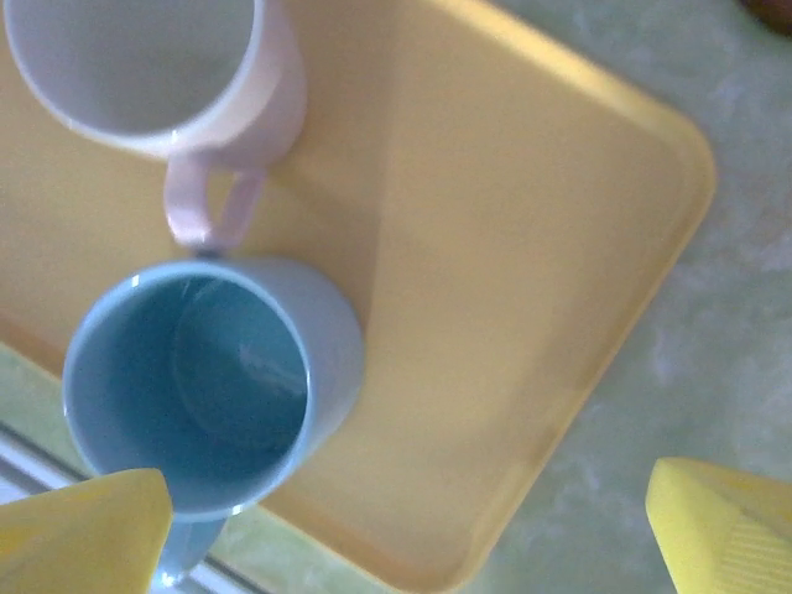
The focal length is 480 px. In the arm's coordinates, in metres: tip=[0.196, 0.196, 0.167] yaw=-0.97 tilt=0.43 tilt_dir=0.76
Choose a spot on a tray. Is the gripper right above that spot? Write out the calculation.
Tray: pixel (499, 198)
Going straight down, the gripper lands at: (428, 367)
Offset right in the image ~ 0.037 m
Offset up in the image ~ 0.084 m
Image right, in the arm's axes = (cos(yaw), sin(yaw)) = (cos(-0.97), sin(-0.97)) = (0.565, -0.825)
Image up, in the arm's axes = (-sin(yaw), cos(yaw)) = (0.825, 0.565)
Move = offset right * image right + offset up * image up = 0.037 * (0.565, -0.825) + 0.084 * (0.825, 0.565) = (0.090, 0.017) m
Goal = tip + move = (0.196, 0.196) + (0.090, 0.017) = (0.286, 0.213) m
Distance to move = sqrt(0.090**2 + 0.017**2) = 0.092 m
Lined up (within 0.02 m)? 0.092 >= 0.02, so no
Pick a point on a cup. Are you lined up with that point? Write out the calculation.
Cup: pixel (213, 371)
Going straight down, the gripper lands at: (428, 367)
Offset right in the image ~ -0.110 m
Offset up in the image ~ 0.000 m
Image right, in the arm's axes = (cos(yaw), sin(yaw)) = (cos(-0.97), sin(-0.97)) = (0.565, -0.825)
Image up, in the arm's axes = (-sin(yaw), cos(yaw)) = (0.825, 0.565)
Move = offset right * image right + offset up * image up = -0.110 * (0.565, -0.825) + 0.000 * (0.825, 0.565) = (-0.062, 0.091) m
Goal = tip + move = (0.196, 0.196) + (-0.062, 0.091) = (0.134, 0.287) m
Distance to move = sqrt((-0.062)**2 + 0.091**2) = 0.110 m
Lined up (within 0.02 m)? 0.110 >= 0.02, so no
